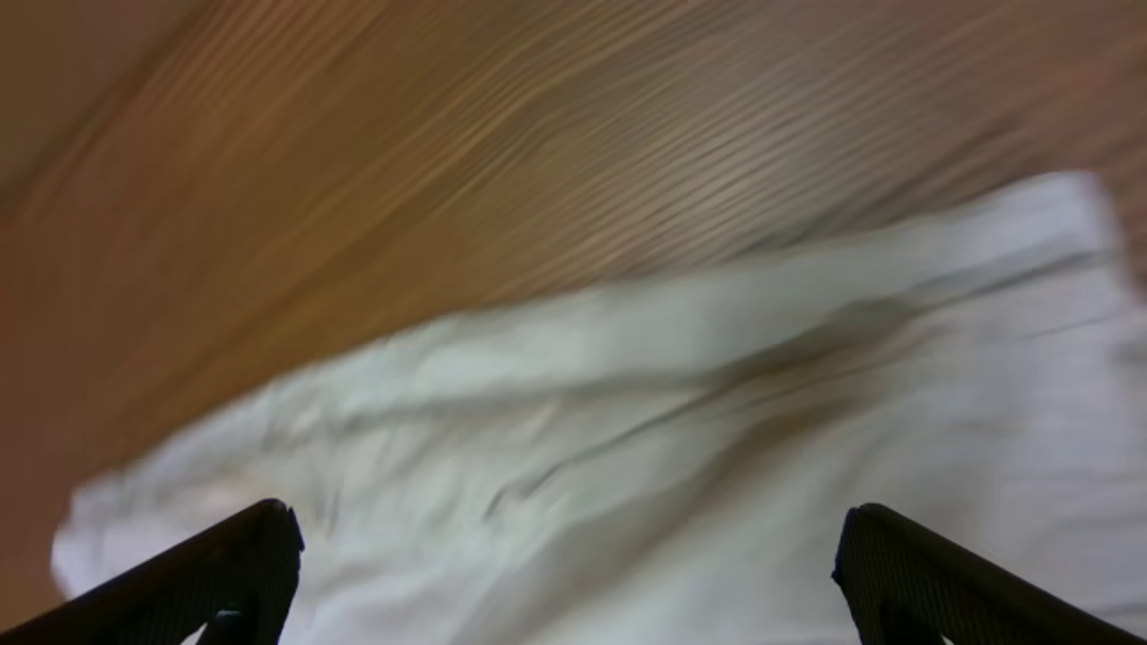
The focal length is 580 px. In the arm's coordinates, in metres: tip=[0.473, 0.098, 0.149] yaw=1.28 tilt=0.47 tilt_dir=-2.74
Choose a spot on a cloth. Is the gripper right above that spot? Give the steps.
Cloth: at (570, 468)
Going straight down, the gripper lands at: (683, 377)
Offset right in the image ≈ -0.049 m
Offset up in the image ≈ -0.044 m
Image right, in the arm's axes = (cos(yaw), sin(yaw)) = (cos(1.28), sin(1.28)) = (0.287, 0.958)
Image up, in the arm's axes = (-sin(yaw), cos(yaw)) = (-0.958, 0.287)
Move = offset right · image right + offset up · image up = -0.049 · (0.287, 0.958) + (-0.044) · (-0.958, 0.287) = (0.028, -0.060) m
New position = tip + move = (0.473, 0.098) + (0.028, -0.060) = (0.501, 0.038) m
Distance to move = √(0.028² + (-0.060)²) = 0.066 m
Lined up (within 0.02 m)? 0.066 ≥ 0.02, so no
